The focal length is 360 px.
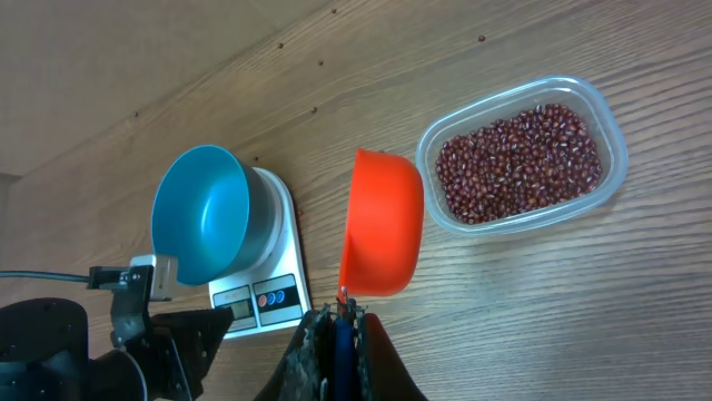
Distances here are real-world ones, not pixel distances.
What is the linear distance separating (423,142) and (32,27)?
558 mm

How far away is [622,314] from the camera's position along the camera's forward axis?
307mm

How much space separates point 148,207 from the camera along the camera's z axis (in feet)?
2.07

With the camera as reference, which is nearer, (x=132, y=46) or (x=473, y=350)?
(x=473, y=350)

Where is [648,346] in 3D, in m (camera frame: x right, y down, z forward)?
(0.244, 0.122, 0.296)

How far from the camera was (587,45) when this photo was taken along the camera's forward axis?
35.7cm

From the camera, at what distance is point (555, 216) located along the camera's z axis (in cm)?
28.8

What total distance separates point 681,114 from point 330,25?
0.41 metres

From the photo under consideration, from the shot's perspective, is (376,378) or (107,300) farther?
(107,300)

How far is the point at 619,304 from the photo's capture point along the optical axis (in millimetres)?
310

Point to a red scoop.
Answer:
[386, 224]

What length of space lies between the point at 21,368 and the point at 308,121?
0.38m

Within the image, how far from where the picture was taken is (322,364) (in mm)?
65

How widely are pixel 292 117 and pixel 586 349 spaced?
0.43 m

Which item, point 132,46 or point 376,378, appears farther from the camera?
point 132,46

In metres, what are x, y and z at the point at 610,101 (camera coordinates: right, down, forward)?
(0.244, -0.092, 0.339)

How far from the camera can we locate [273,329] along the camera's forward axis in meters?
0.45

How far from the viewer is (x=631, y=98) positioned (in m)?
0.33
